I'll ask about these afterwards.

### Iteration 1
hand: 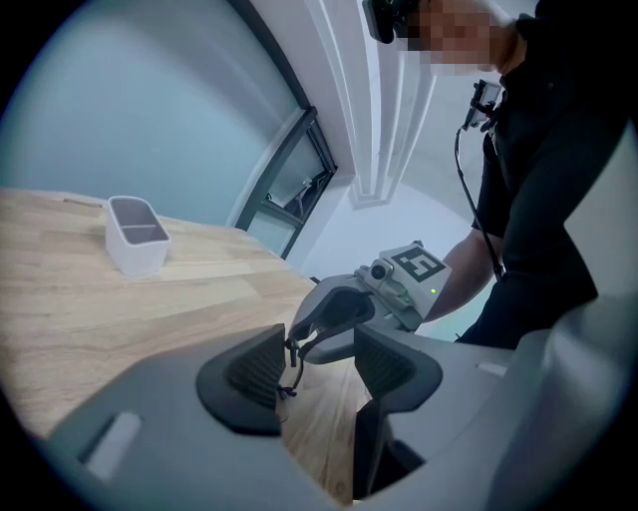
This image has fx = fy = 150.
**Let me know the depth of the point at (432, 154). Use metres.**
The camera is 2.35 m from the point at (432, 154).


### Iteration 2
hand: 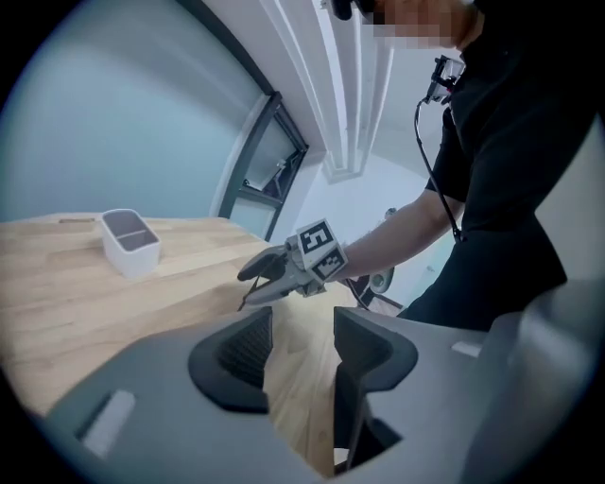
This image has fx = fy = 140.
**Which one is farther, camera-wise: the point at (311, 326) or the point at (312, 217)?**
The point at (312, 217) is deeper.

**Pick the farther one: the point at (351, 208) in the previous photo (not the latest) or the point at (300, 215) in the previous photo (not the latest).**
The point at (351, 208) in the previous photo (not the latest).

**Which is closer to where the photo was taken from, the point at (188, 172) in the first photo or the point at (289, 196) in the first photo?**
the point at (188, 172) in the first photo

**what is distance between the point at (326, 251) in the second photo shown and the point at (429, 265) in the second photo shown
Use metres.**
3.44 m

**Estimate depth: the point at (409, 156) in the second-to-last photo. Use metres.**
Estimated at 1.24 m.

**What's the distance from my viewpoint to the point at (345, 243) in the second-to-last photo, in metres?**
2.79 m or so.

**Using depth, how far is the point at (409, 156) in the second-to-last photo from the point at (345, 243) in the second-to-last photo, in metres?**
Around 1.80 m, point to point.

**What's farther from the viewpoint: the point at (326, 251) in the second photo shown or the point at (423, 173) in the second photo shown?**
The point at (423, 173) in the second photo shown is further.

